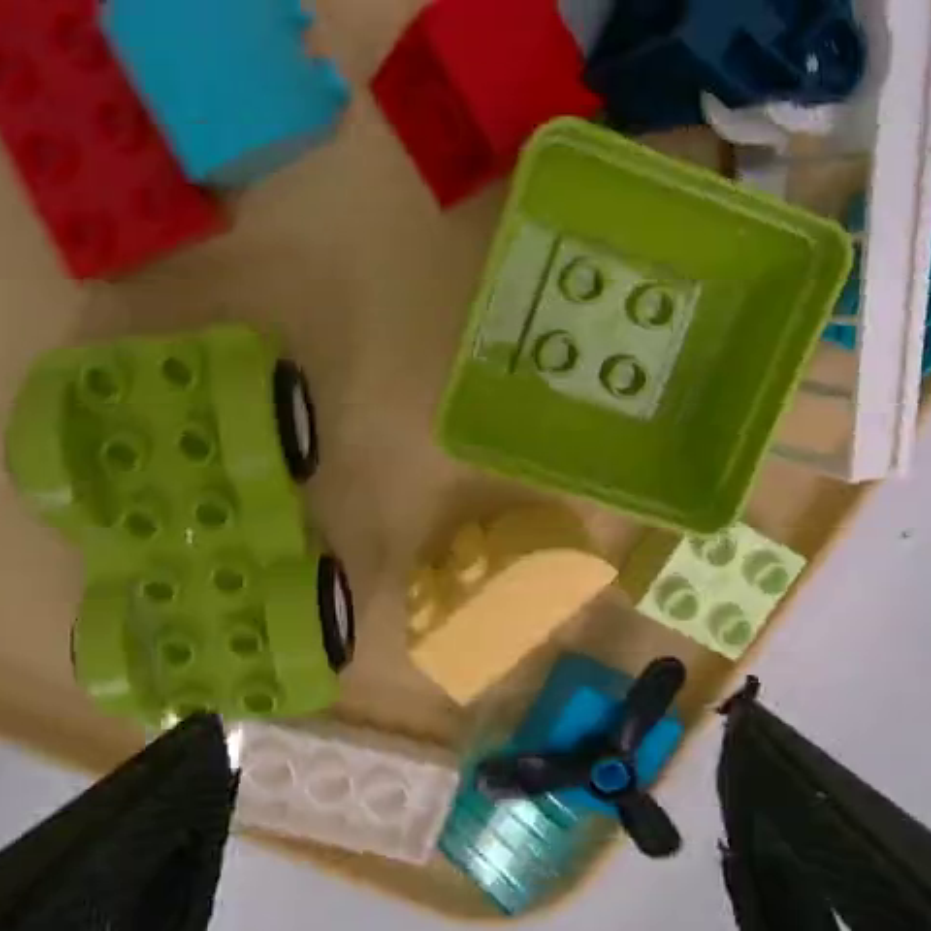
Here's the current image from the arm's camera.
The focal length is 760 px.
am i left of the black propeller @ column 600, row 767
Yes.
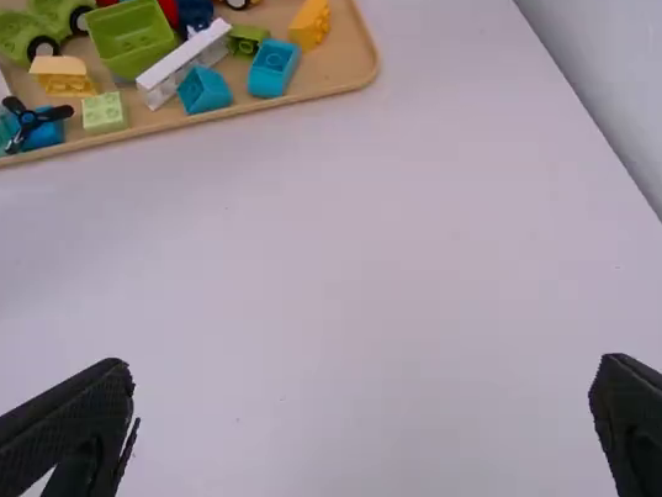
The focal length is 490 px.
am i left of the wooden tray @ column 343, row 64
No.
